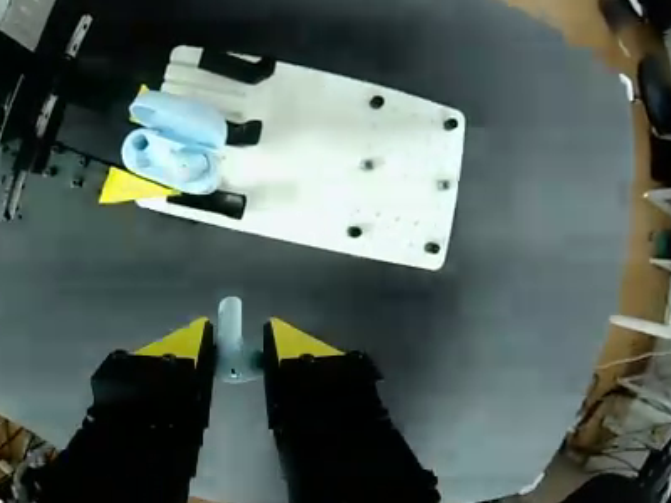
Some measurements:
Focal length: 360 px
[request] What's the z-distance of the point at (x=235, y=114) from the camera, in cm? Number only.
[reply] 28.7
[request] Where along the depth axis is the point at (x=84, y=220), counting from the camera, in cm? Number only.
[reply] 27.4
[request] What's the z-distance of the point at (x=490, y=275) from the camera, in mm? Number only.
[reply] 364
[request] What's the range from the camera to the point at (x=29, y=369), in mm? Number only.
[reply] 277
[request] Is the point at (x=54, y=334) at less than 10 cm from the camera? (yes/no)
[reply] No.
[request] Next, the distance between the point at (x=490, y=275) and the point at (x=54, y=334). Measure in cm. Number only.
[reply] 46.7
